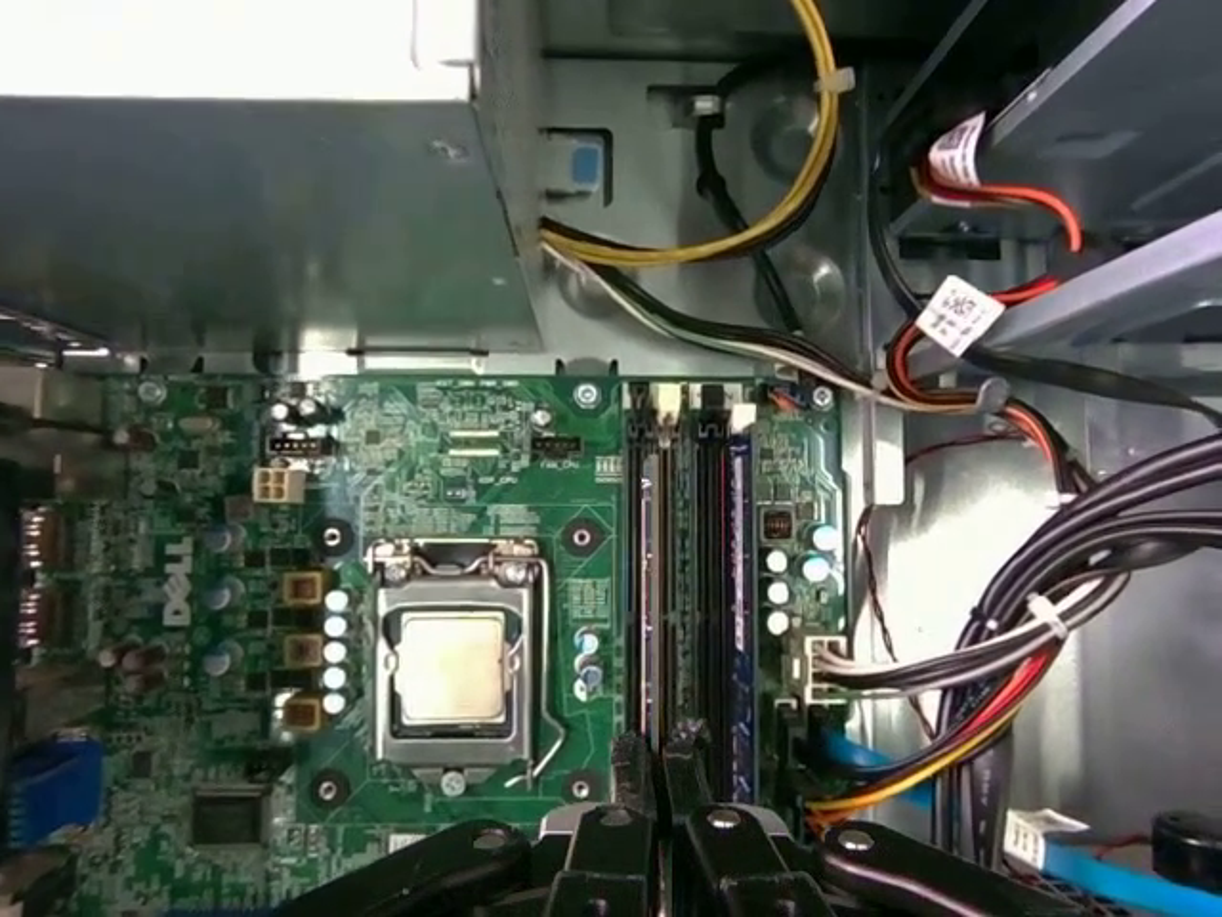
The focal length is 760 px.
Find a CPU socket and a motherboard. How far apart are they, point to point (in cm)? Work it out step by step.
CPU socket: at (455, 667), depth: about 22.0 cm
Motherboard: at (367, 612), depth: about 22.5 cm
Offset in the image plane: about 3.1 cm
Depth offset = 22.5 - 22.0 = 0.5 cm
Straight-line distance = sqrt(offset in the image plane^2 + depth offset^2) = sqrt(3.1^2 + 0.5^2) = 3.1 cm
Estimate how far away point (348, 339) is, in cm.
22.3
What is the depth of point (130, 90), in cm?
9.1
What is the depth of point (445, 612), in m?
0.222
